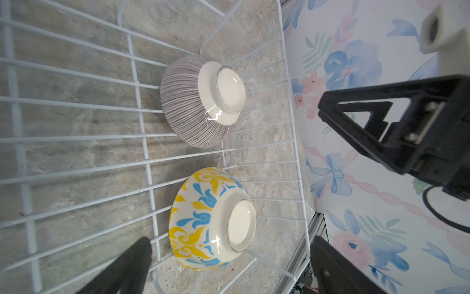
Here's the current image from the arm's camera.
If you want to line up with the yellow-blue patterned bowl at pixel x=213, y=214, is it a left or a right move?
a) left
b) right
a)
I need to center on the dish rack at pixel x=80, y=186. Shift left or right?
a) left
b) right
a)
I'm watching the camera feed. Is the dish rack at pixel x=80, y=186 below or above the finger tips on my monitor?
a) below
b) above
b)
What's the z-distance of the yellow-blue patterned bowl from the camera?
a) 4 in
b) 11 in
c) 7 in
c)
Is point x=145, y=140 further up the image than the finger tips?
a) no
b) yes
b)
